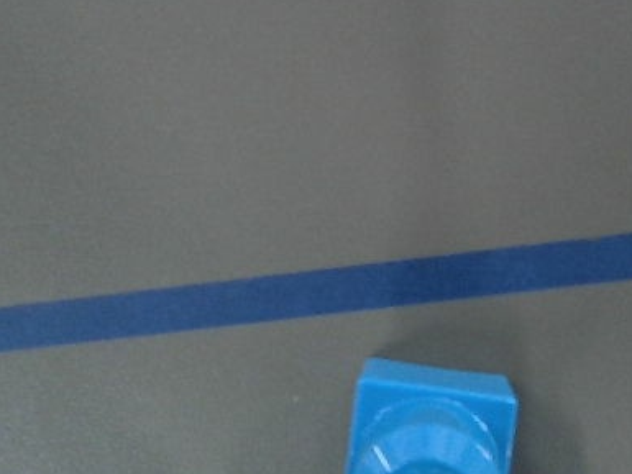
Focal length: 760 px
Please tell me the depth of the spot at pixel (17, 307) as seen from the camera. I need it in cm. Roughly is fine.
18 cm
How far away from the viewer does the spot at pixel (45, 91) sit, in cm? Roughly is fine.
17 cm
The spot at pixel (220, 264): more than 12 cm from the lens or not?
yes
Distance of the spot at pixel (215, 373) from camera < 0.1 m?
no
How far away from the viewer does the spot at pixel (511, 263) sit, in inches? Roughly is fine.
6 in
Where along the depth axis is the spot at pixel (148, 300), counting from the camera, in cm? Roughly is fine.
17 cm
